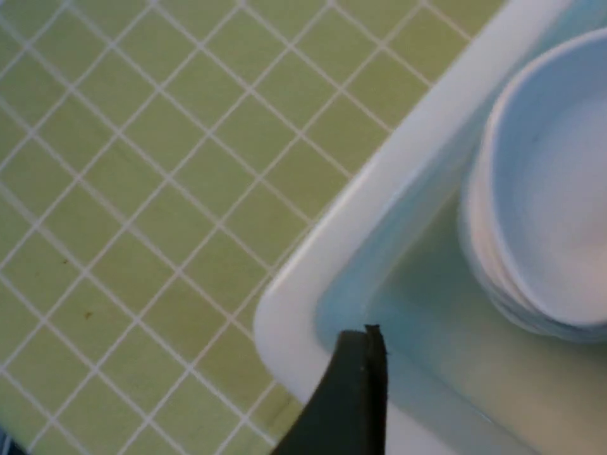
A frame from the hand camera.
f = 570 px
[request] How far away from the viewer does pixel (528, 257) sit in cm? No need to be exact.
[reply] 24
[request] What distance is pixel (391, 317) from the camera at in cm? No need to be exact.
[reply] 34
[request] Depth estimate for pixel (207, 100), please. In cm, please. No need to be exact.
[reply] 39
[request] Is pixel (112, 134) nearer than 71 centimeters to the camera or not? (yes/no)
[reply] yes
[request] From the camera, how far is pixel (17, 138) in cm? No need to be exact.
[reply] 40
